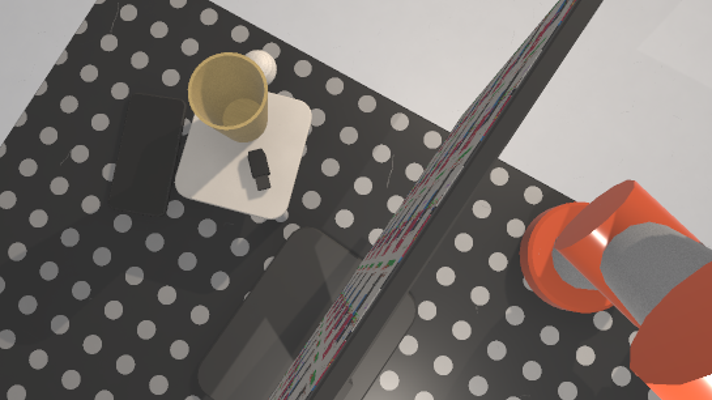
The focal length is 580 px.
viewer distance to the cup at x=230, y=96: 59.1cm.
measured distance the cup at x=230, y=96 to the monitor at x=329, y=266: 21.7cm.
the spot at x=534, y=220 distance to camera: 67.0cm.
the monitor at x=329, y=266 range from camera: 65.5cm.
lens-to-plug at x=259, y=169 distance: 59.1cm.
